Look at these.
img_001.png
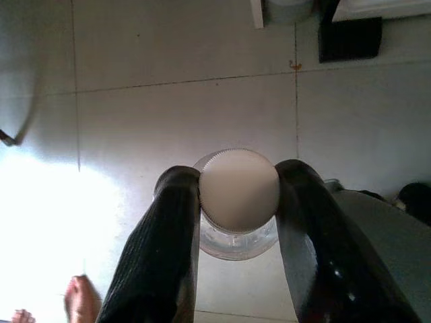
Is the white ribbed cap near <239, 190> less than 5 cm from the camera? no
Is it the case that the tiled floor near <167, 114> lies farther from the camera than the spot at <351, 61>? yes
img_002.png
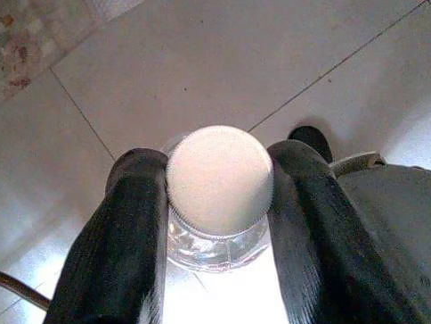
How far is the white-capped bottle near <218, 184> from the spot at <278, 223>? roughly 1.7 cm
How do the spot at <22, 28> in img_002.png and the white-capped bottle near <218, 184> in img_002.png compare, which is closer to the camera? the white-capped bottle near <218, 184> in img_002.png
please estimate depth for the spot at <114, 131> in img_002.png roughly 67.1 cm
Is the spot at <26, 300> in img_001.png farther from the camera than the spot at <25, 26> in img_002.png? yes
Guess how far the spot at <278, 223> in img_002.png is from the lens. roughly 9.1 cm
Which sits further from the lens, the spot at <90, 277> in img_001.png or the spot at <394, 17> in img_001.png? the spot at <90, 277> in img_001.png
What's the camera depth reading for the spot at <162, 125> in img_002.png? roughly 65.2 cm
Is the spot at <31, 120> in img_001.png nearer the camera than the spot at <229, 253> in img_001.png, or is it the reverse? the spot at <229, 253> in img_001.png
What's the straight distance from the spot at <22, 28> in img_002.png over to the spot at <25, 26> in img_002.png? roughly 1.1 cm
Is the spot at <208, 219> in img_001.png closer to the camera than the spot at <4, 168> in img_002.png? yes
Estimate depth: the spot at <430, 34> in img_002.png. roughly 56.9 cm
